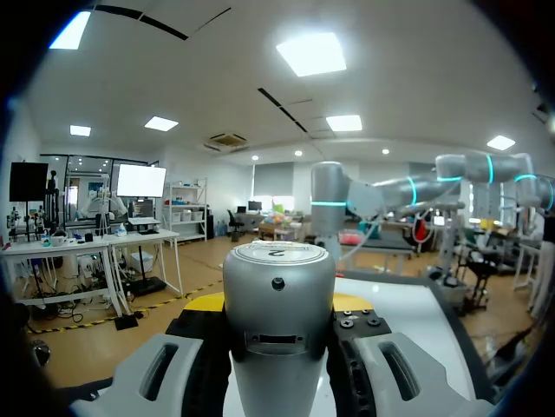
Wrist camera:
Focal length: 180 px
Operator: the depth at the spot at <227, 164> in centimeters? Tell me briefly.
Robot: 568 cm from the camera.
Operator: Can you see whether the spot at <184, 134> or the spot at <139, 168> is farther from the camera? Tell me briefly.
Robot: The spot at <184, 134>, I'd say.
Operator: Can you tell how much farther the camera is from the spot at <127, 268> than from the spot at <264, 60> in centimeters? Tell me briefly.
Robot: My estimate is 43 cm.
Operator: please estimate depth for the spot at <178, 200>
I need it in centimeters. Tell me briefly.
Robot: Around 406 cm.
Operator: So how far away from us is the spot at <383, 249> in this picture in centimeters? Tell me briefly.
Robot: About 140 cm from the camera.
